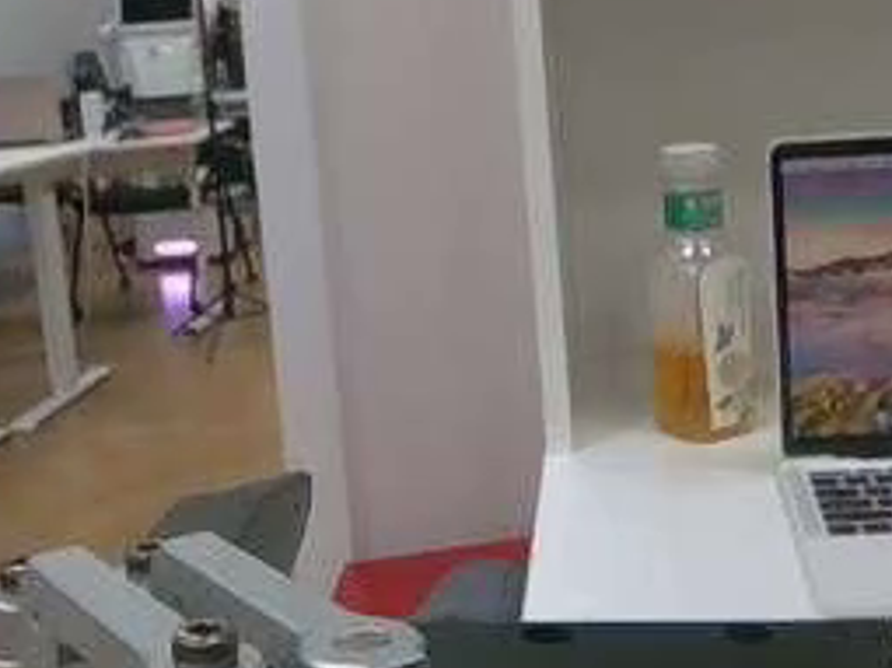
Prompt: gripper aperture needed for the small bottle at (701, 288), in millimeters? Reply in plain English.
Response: Edge to edge, the small bottle at (701, 288) spans 65 millimeters.

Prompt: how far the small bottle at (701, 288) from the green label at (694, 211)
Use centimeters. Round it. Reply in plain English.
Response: The small bottle at (701, 288) and the green label at (694, 211) are 5 centimeters apart.

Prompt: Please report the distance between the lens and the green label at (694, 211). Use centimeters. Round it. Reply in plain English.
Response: Relative to the camera, the green label at (694, 211) sits at a depth of 94 centimeters.

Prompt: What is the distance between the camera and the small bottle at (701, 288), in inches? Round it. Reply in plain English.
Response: The range from the camera to the small bottle at (701, 288) is 37 inches.

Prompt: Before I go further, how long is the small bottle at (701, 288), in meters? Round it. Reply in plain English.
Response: At its longest, the small bottle at (701, 288) measures roughly 0.20 meters.

